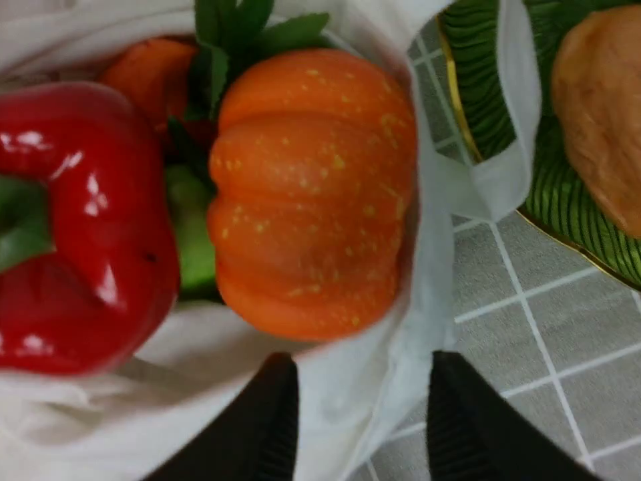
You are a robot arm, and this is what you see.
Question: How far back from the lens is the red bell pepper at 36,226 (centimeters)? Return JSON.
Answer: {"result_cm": 15.5}

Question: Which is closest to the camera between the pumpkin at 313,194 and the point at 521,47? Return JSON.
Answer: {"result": "pumpkin at 313,194"}

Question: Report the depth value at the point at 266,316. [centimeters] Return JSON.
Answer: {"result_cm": 16.7}

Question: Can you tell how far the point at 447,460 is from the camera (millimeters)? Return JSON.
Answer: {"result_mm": 100}

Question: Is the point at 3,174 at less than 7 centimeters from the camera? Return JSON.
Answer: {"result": false}

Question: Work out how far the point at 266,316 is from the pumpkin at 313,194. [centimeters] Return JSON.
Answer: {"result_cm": 3.7}

